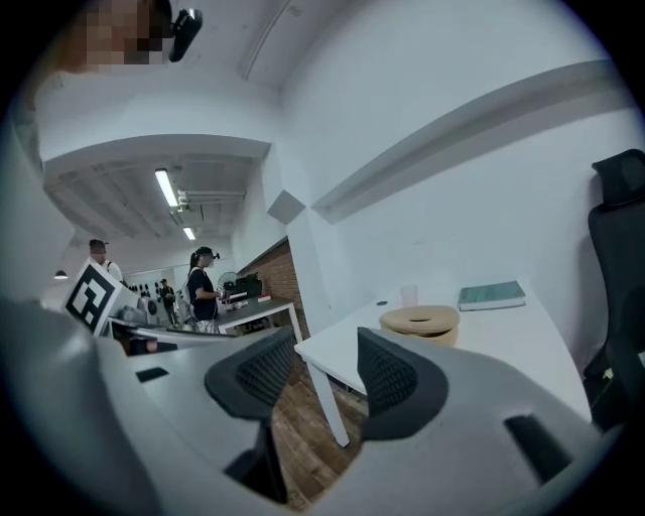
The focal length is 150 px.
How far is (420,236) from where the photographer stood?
2.195ft

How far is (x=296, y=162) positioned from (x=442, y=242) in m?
1.134

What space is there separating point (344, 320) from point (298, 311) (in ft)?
4.325

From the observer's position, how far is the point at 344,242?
3.571 feet

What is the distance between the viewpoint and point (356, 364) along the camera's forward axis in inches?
14.31

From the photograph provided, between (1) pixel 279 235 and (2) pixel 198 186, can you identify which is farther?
(2) pixel 198 186

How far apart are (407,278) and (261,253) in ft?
7.180

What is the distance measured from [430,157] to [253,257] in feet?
9.896

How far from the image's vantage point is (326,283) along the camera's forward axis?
1.029 m

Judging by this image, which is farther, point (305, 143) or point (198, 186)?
point (198, 186)

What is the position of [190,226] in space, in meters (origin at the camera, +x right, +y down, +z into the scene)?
(-4.070, -0.819, 3.775)

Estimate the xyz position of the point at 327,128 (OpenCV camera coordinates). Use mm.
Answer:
(26, -806, 822)

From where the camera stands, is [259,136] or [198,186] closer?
[259,136]

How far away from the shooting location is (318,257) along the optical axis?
3.416ft

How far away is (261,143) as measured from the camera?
1.067 m

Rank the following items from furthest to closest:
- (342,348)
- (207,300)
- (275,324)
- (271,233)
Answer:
(275,324), (271,233), (207,300), (342,348)

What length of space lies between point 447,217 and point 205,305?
1999 millimetres

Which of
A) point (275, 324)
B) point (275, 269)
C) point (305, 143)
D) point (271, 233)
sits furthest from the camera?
point (275, 324)

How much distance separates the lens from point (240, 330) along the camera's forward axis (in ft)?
9.265

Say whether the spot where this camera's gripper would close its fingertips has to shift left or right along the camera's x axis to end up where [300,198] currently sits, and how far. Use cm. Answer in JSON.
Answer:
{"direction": "left", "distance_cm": 15.3}

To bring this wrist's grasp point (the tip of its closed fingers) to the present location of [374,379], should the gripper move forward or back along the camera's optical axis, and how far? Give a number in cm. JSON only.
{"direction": "back", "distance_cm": 3.2}

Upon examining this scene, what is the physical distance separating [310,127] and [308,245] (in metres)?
0.896

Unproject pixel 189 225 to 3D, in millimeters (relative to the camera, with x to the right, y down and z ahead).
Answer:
(-4078, -846, 3737)

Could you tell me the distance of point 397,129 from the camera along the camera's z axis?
19.97 inches

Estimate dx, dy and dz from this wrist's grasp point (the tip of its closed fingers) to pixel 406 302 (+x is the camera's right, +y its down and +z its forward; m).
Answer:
(0.387, 0.175, 0.515)

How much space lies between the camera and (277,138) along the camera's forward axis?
1.056 m

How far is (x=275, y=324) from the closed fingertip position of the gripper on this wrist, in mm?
3088
